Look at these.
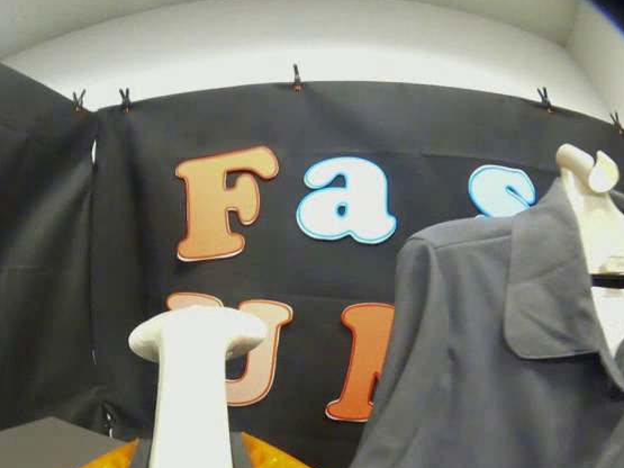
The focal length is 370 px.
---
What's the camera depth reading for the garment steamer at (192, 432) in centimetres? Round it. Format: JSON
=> {"answer_cm": 11}
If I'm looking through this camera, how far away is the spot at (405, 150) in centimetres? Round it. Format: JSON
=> {"answer_cm": 100}
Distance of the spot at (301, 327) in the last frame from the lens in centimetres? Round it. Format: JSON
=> {"answer_cm": 86}
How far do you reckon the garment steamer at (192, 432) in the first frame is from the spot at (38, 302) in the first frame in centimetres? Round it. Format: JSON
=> {"answer_cm": 92}
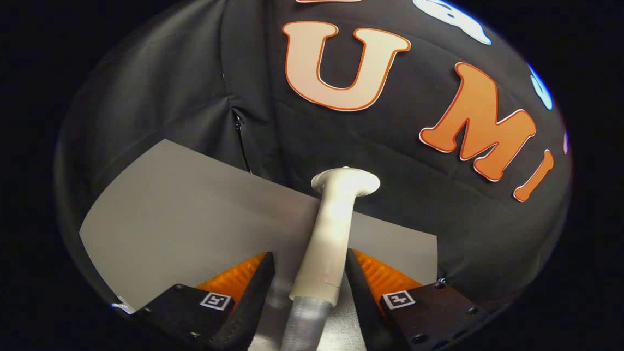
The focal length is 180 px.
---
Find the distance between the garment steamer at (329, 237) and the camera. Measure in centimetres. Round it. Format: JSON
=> {"answer_cm": 14}
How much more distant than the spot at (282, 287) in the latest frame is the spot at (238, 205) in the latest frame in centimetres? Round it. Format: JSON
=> {"answer_cm": 7}
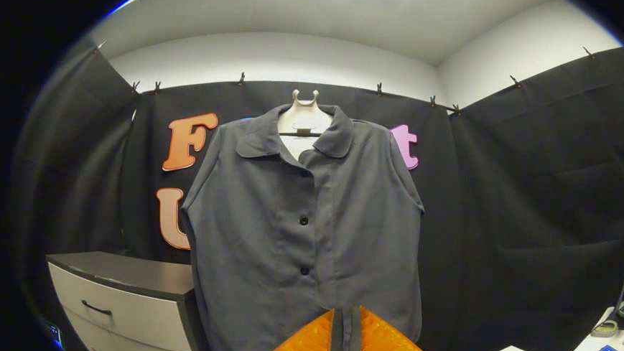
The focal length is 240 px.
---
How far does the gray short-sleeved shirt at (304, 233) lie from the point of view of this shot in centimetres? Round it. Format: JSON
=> {"answer_cm": 39}
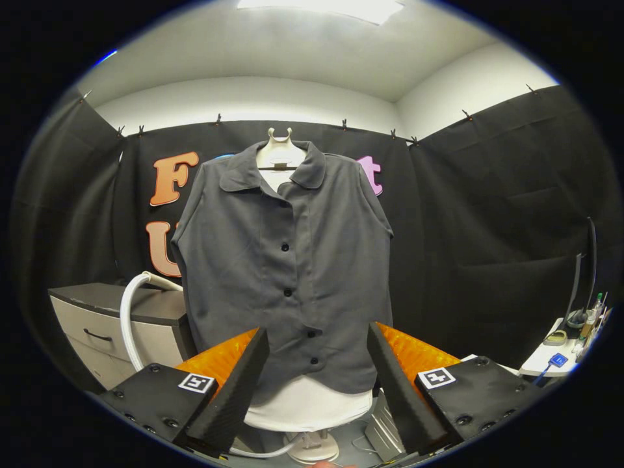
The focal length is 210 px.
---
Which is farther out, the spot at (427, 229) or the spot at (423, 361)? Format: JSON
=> {"answer": "spot at (427, 229)"}
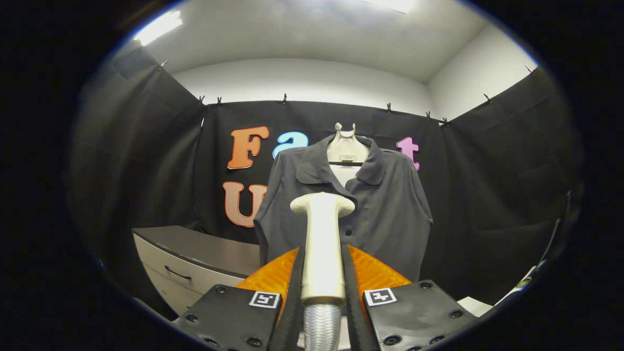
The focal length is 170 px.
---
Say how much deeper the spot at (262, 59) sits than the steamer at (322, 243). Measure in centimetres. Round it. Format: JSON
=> {"answer_cm": 150}
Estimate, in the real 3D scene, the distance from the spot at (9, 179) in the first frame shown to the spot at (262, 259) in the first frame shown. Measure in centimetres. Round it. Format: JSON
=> {"answer_cm": 72}
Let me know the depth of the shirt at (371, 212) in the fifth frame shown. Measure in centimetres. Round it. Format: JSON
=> {"answer_cm": 40}
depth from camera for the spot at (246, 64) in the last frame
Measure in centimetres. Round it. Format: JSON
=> {"answer_cm": 160}
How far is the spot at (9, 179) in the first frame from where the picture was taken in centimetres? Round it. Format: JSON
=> {"answer_cm": 71}
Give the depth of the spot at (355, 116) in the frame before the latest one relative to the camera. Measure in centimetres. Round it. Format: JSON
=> {"answer_cm": 156}
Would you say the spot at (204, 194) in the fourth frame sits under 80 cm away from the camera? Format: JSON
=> {"answer": true}
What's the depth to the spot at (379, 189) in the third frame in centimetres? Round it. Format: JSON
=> {"answer_cm": 44}
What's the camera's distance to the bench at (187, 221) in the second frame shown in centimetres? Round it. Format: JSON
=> {"answer_cm": 18}
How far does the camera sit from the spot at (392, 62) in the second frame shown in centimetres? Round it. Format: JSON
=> {"answer_cm": 32}
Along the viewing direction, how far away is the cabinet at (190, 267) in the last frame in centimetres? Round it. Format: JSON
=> {"answer_cm": 35}
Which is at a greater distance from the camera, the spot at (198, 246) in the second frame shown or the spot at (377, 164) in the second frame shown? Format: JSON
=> {"answer": "spot at (377, 164) in the second frame shown"}
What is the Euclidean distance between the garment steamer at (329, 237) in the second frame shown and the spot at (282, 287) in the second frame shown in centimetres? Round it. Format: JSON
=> {"answer_cm": 8}
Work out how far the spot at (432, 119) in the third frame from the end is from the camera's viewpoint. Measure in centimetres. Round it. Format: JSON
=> {"answer_cm": 136}
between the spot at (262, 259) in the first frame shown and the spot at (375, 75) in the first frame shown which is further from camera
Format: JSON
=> {"answer": "spot at (375, 75) in the first frame shown"}
